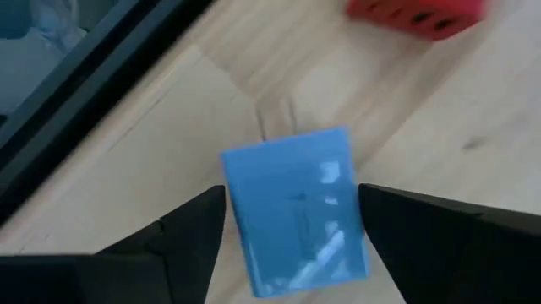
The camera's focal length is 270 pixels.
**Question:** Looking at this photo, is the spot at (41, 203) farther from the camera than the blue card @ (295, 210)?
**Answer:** yes

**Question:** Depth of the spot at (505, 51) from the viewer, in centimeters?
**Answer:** Around 12.2 centimeters.

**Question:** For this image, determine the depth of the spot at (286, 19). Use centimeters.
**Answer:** Estimated at 12.0 centimeters.

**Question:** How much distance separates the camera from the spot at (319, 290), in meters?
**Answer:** Approximately 0.127 meters.

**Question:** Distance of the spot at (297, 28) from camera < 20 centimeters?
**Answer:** yes

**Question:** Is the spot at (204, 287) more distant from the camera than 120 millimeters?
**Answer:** no

